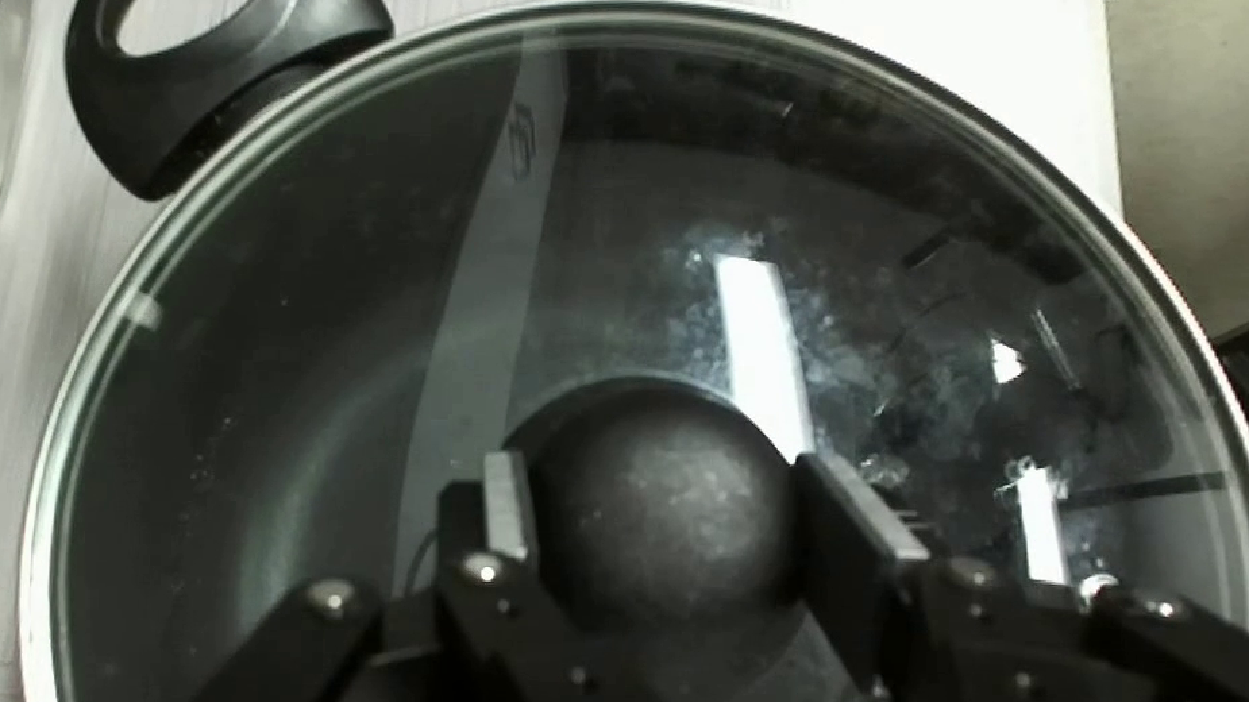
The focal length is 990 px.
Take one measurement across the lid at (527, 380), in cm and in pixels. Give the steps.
Physical size: about 24.7 cm
Edge pixels: (44, 456), (1162, 281)
Apparent size = sqrt((1162 - 44)^2 + (456 - 281)^2) = 1132 px
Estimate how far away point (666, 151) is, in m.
0.242
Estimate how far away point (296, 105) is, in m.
0.232
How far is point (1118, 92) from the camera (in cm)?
136.4
